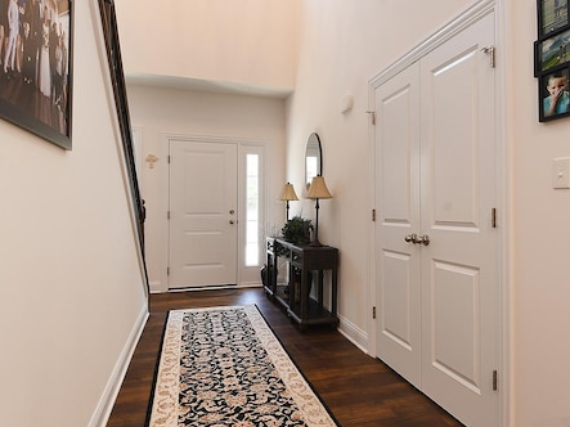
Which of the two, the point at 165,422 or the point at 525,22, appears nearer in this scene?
the point at 525,22

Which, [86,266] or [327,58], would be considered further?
[327,58]

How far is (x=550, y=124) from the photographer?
1.50 m

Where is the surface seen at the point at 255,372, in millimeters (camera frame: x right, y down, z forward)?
(-186, 1050, 2755)

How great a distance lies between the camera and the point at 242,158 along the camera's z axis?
18.4 feet

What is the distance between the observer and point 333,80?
3.82m

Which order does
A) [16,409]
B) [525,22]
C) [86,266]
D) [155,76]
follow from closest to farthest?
[16,409] → [525,22] → [86,266] → [155,76]

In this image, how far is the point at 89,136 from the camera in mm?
2053

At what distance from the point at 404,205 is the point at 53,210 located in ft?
6.25

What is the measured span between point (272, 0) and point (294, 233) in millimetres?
3062

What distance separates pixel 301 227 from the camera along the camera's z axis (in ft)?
13.6

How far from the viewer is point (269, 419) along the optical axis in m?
2.14

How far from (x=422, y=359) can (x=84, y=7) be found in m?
2.57

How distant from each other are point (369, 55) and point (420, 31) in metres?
0.70

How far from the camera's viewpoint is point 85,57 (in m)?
1.99

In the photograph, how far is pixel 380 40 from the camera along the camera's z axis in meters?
2.88

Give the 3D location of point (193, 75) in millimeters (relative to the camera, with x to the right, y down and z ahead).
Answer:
(-1061, -1636, 4901)

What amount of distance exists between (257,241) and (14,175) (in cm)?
452

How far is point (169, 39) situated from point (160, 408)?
158 inches

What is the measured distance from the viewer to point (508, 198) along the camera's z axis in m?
1.70

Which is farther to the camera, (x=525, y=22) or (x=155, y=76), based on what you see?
(x=155, y=76)

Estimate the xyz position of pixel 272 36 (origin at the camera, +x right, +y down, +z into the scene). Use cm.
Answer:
(-15, -222, 512)

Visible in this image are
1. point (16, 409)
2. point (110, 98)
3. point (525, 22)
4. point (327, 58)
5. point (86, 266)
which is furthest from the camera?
point (327, 58)
